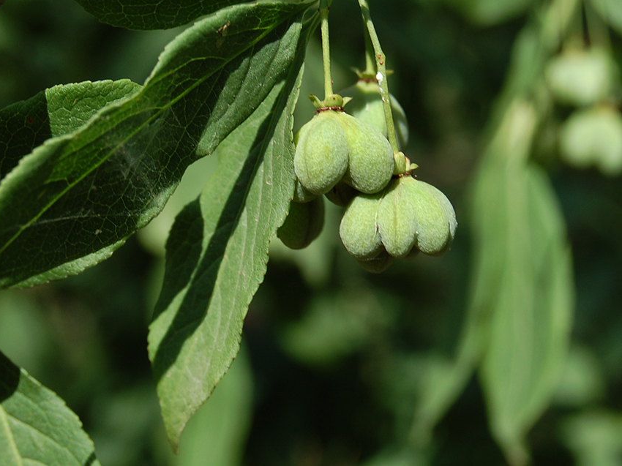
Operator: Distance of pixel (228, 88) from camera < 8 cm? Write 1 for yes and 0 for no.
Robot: 0
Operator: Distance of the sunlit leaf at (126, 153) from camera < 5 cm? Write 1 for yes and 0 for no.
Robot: 0
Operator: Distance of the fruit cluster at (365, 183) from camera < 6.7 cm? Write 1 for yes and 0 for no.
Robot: 0
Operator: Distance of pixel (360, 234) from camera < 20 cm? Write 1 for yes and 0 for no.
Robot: 1
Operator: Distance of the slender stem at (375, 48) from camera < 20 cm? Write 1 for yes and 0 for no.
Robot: 1
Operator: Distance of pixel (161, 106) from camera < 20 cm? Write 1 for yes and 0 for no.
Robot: 1
